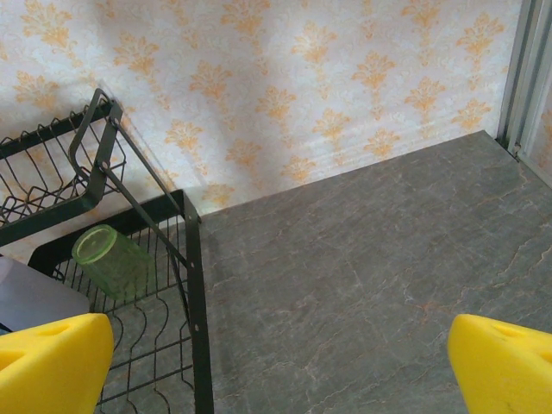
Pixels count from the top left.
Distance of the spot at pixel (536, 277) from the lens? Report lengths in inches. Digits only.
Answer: 14.6
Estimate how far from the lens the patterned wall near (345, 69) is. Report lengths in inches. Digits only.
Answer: 17.9
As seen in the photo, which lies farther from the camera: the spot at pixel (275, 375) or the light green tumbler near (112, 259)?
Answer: light green tumbler near (112, 259)
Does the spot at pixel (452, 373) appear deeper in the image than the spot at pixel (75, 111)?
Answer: no
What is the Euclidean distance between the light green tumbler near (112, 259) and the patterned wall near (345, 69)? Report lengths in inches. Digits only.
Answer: 16.1
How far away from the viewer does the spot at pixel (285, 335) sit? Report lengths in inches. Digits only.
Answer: 16.2
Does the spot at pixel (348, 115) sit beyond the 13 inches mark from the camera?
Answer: yes
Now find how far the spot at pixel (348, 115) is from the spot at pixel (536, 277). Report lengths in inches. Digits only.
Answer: 12.2
